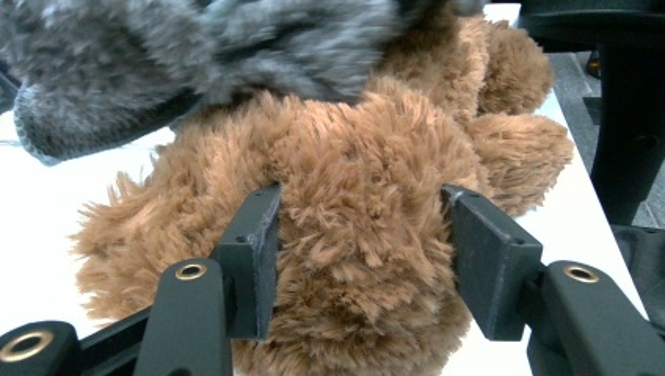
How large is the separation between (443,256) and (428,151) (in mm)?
29

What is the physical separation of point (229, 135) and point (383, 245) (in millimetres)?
53

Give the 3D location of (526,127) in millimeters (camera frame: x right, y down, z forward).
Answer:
(79, -25, 138)

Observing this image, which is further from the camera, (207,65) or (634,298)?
(634,298)

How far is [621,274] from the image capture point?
0.170m

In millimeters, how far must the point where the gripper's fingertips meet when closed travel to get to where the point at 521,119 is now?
84

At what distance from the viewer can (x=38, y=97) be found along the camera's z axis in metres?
0.101

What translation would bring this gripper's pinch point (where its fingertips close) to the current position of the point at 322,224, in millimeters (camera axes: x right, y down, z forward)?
(-12, 2, -26)

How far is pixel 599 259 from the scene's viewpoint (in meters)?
0.177

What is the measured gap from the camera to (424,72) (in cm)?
12.9

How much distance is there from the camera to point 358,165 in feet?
0.294

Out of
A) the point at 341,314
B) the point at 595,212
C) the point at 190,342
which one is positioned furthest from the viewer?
the point at 595,212

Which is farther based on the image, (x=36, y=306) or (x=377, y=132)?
(x=36, y=306)

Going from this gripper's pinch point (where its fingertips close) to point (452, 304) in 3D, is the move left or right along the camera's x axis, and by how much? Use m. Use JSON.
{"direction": "right", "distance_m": 0.022}

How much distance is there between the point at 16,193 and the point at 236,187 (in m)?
0.290

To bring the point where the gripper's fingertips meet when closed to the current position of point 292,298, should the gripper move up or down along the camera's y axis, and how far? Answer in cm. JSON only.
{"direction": "down", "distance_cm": 2.1}

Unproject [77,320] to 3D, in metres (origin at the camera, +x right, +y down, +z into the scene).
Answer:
(-0.144, 0.075, 0.191)

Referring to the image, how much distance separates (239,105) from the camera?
10.1 centimetres

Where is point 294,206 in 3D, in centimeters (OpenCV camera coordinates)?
(-1.0, 0.5, 8.8)

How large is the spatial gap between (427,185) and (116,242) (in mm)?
90

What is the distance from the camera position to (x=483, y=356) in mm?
151

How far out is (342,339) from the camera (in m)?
0.089

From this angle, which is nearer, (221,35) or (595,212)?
(221,35)

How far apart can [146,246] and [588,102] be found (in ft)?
5.099

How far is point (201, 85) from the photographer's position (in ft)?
0.351

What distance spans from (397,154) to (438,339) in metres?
0.052

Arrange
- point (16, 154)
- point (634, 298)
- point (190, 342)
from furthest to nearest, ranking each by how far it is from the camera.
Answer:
point (16, 154) → point (634, 298) → point (190, 342)
